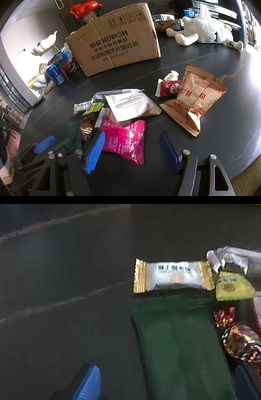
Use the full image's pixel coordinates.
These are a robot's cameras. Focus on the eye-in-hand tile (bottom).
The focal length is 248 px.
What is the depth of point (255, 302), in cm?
16.8
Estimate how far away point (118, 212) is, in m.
0.24
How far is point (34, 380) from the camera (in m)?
0.13
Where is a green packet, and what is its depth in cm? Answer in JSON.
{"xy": [183, 368], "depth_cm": 13.5}
